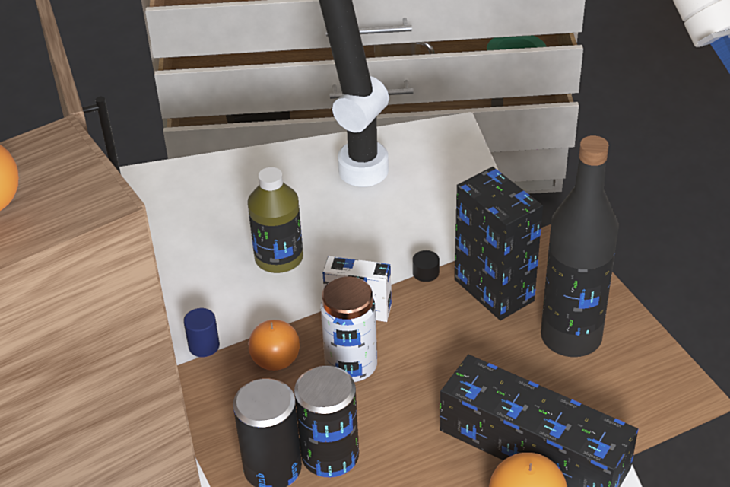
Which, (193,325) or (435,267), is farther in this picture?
(435,267)

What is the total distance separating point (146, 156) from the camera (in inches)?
114.73

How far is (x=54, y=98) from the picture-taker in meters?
3.09

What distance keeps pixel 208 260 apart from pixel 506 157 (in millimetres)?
1016

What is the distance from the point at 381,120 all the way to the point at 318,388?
112.3 cm

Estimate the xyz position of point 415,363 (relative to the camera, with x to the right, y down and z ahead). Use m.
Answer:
(0.062, 0.146, 1.540)

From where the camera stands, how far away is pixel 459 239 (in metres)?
1.58

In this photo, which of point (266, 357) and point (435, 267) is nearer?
point (266, 357)

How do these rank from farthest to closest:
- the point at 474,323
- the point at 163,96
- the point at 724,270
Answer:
the point at 724,270
the point at 163,96
the point at 474,323

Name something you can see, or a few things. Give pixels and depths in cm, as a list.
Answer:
- cap (426,265): 162.8 cm
- box (496,242): 150.9 cm

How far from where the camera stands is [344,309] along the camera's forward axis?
1436mm

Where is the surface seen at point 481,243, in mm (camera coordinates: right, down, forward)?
(142, 0, 1540)

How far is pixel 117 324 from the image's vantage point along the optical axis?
3.878ft

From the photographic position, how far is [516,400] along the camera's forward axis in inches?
55.11

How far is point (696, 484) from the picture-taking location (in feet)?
7.25

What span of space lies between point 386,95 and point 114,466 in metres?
0.67

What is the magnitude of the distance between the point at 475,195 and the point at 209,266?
0.39 metres

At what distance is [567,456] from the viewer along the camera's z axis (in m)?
1.36
